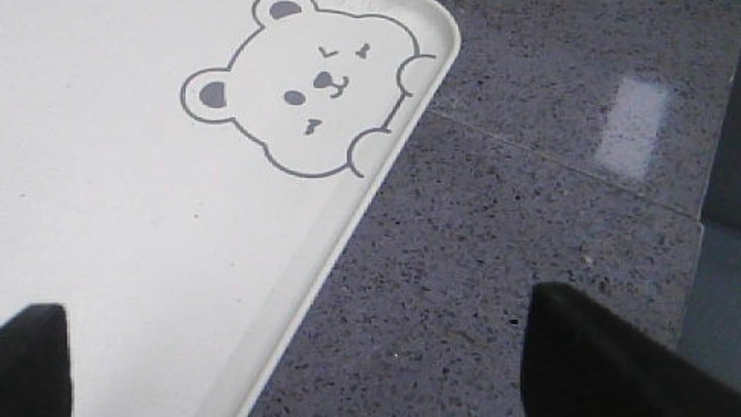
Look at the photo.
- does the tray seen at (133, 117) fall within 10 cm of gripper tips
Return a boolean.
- false
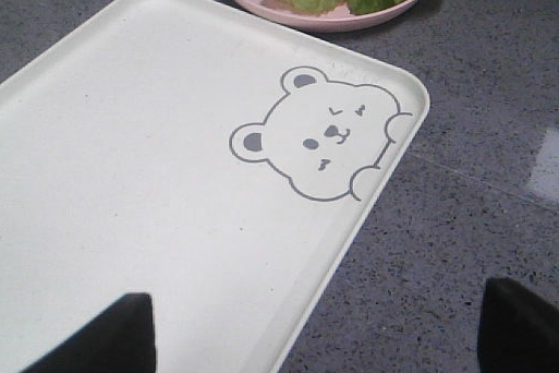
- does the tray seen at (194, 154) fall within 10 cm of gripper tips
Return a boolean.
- false
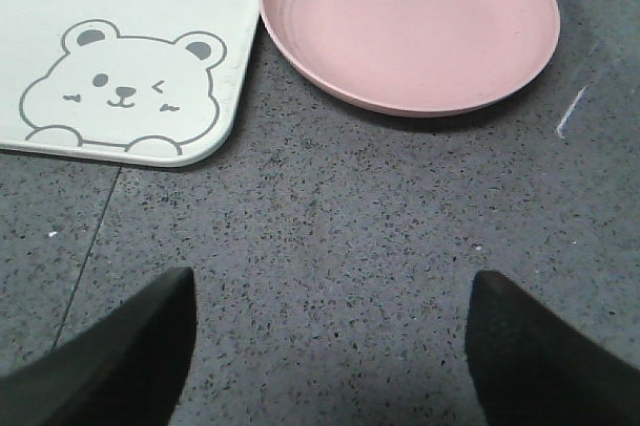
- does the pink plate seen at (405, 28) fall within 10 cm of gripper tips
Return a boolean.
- false
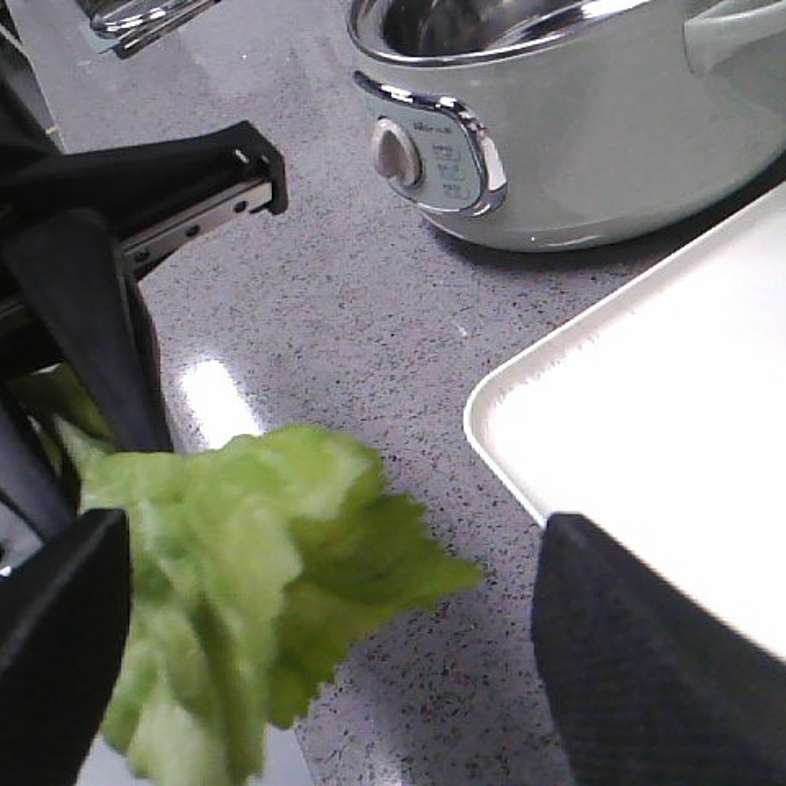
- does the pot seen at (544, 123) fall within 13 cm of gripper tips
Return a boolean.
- false
